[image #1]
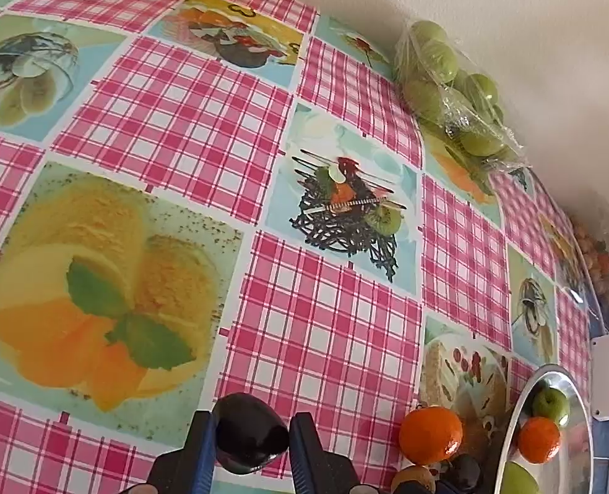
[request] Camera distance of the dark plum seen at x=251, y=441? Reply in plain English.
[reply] Close to 106 mm.
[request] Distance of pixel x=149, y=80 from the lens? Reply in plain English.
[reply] 219 mm from the camera.
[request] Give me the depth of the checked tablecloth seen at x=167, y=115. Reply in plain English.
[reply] Roughly 213 mm.
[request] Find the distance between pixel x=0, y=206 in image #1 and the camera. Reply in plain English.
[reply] Maybe 142 mm.
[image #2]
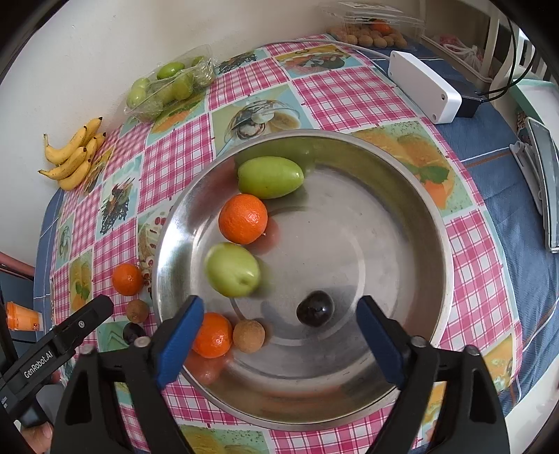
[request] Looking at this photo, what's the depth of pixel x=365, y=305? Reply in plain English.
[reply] Maybe 96 mm.
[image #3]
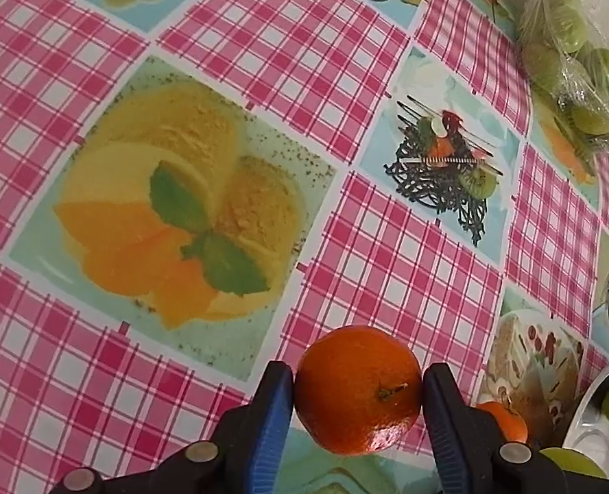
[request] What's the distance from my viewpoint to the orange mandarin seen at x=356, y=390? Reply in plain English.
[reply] I'd say 110 mm.
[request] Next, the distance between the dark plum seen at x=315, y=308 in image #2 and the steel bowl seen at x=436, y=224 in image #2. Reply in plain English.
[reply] Looks like 104 mm.
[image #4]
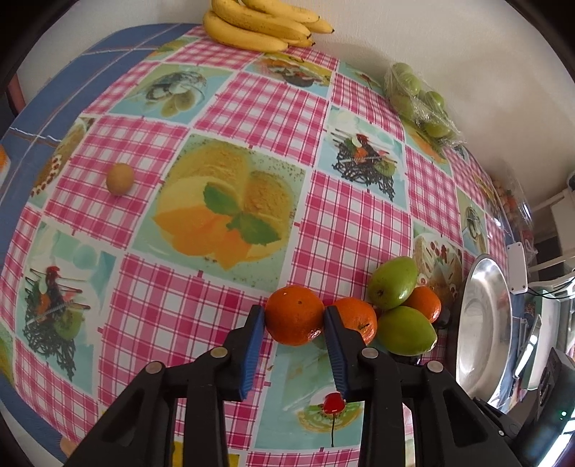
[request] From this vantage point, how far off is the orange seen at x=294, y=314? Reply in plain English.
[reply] Maybe 120 mm.
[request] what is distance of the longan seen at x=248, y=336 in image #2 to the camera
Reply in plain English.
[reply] Around 144 mm.
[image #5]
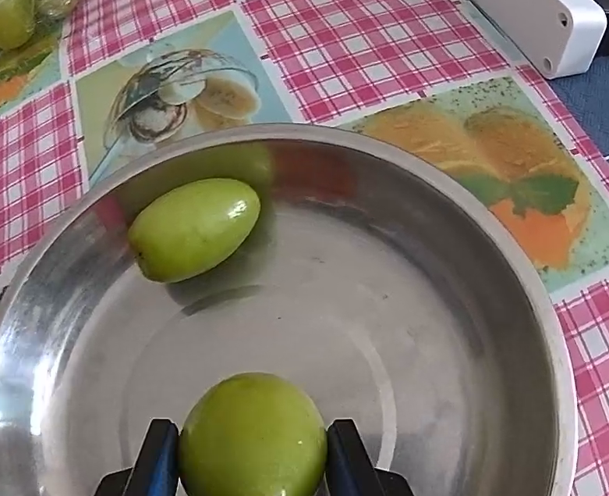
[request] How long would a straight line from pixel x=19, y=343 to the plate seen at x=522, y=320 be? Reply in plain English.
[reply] Best guess: 206 mm.
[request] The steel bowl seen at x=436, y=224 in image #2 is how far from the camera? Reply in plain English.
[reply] The depth is 119 mm.
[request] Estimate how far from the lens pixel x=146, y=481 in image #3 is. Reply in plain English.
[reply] The depth is 75 mm.
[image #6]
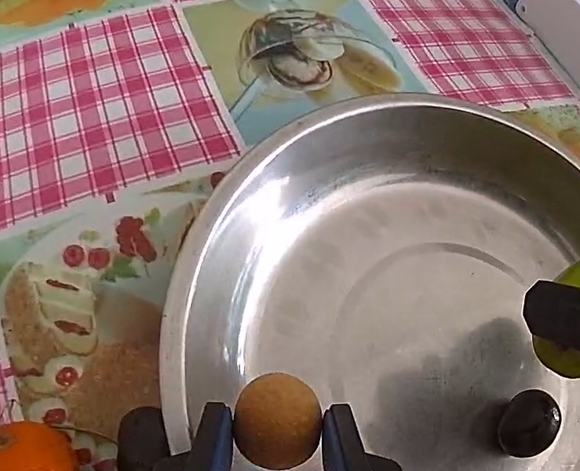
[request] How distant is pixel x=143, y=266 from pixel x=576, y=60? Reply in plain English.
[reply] About 329 mm, straight-line.
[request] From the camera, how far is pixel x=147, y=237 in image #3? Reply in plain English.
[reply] Maybe 169 mm.
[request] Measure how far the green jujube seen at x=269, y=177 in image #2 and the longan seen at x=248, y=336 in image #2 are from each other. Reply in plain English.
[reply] I'd say 122 mm.
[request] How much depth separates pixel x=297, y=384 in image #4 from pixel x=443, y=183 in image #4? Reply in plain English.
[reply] Looks like 133 mm.
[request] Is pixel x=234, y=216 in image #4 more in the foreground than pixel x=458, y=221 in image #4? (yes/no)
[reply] yes
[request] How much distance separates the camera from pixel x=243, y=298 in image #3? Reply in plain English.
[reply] Maybe 181 mm.
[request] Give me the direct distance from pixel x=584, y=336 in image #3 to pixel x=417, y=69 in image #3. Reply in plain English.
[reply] 249 mm
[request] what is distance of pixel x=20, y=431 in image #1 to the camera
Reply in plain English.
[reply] Pixel x=20, y=431 in image #1 sits about 109 mm away.
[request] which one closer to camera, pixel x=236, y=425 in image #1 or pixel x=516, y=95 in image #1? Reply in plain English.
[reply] That would be pixel x=236, y=425 in image #1.
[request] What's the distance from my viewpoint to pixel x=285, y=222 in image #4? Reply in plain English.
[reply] Depth: 175 mm.
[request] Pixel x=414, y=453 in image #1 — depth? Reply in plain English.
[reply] Somewhere near 180 mm.
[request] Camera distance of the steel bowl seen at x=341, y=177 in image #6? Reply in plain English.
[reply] That's 209 mm.
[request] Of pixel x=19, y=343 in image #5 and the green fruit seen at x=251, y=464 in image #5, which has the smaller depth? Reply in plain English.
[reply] The green fruit seen at x=251, y=464 in image #5, I think.
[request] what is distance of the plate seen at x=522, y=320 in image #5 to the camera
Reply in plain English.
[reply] Depth: 156 mm.
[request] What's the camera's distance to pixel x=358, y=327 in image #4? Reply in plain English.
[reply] Approximately 135 mm.
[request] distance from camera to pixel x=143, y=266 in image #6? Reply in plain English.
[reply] 187 mm.
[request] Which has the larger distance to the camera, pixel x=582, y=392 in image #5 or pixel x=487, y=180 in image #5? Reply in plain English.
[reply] Pixel x=487, y=180 in image #5 is the farther one.
